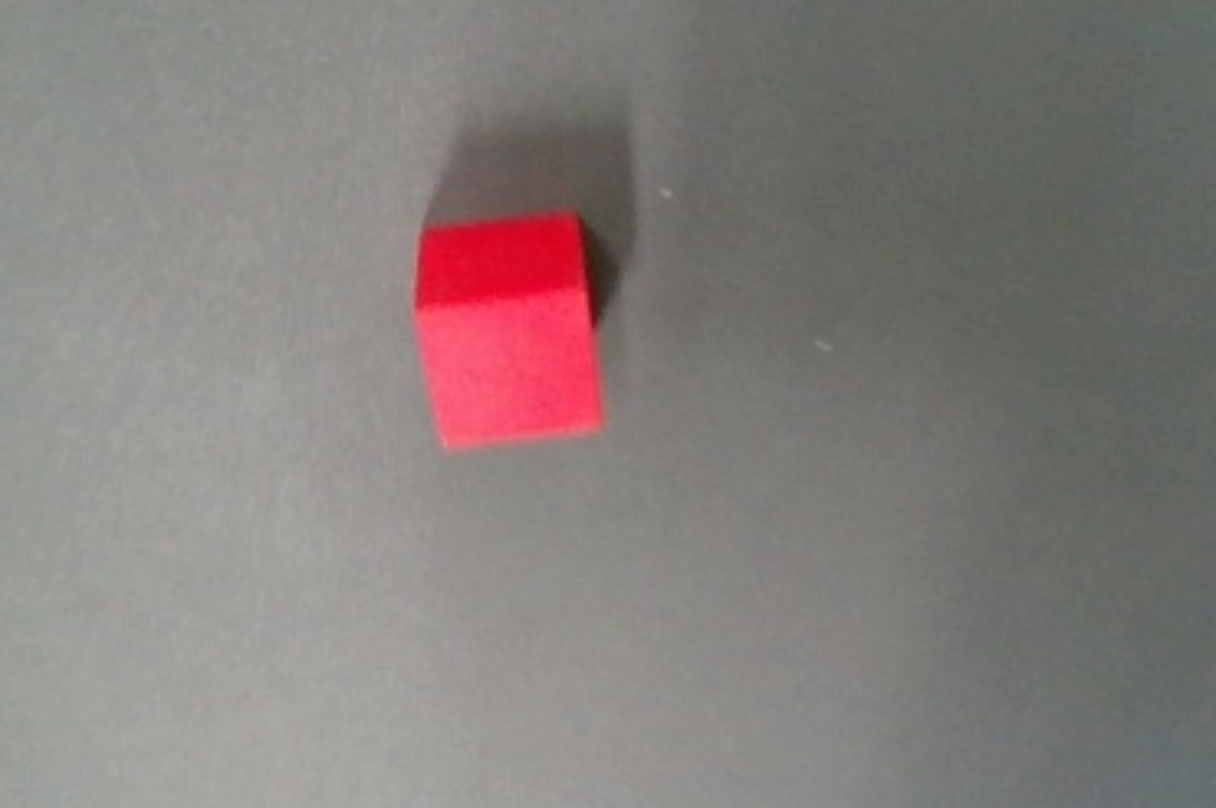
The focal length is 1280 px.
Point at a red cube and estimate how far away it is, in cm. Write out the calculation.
Position in the image: (501, 284)
Opposite edges: (492, 220), (518, 439)
Size in the image = sqrt((518 - 492)^2 + (439 - 220)^2) = 221 px
Physical size ≈ 4.8 cm
Distance = focal length * physical size / size in the image = 1280 * 4.8 / 221 = 27.8 cm
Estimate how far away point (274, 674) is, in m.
0.364
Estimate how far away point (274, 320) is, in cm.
29.4
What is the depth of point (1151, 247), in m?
0.300
